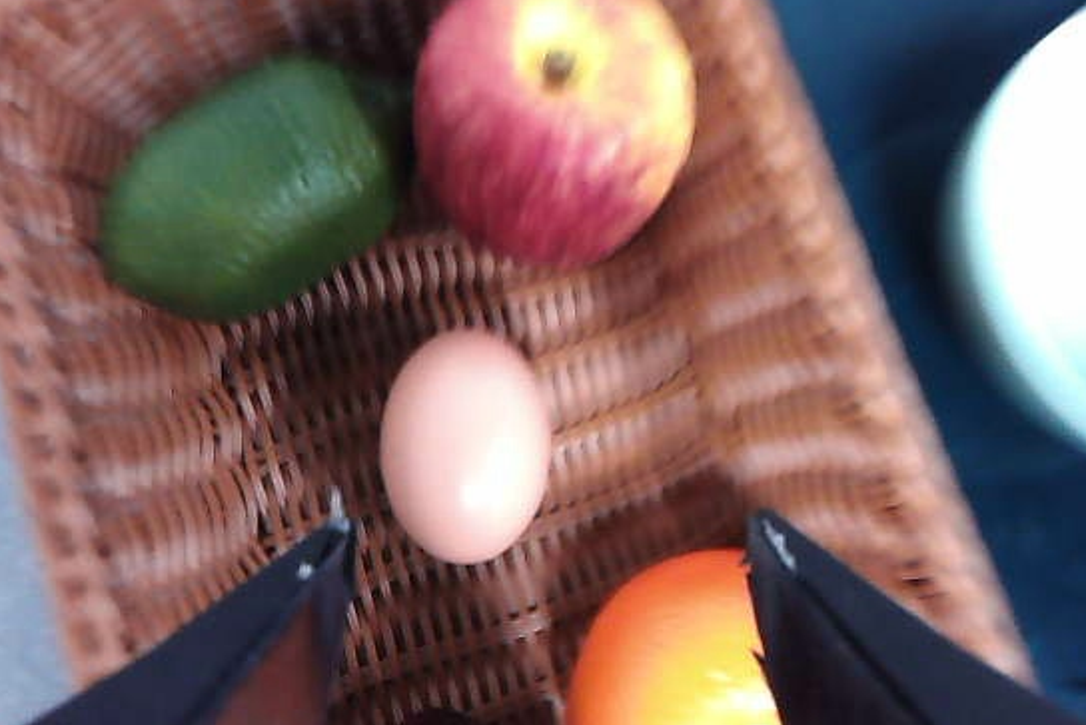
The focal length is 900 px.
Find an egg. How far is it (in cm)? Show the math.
Position in the image: (466, 434)
Opposite edges: (465, 330), (465, 562)
Span in pixels = 562 - 330 = 232 px
Real span ≈ 5.8 cm
Depth = focal length × real span / span in pixels = 900 × 5.8 / 232 = 22.5 cm
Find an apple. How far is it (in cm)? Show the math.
Position in the image: (555, 76)
Opposite edges: (416, 114), (693, 114)
Span in pixels = 693 - 416 = 277 px
Real span ≈ 6.7 cm
Depth = focal length × real span / span in pixels = 900 × 6.7 / 277 = 21.8 cm
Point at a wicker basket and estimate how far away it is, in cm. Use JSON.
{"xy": [723, 374], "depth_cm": 26.1}
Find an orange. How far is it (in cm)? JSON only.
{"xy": [669, 710], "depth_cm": 20.3}
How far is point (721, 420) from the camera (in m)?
0.265
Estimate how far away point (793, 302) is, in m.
0.234
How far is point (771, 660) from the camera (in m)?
0.116
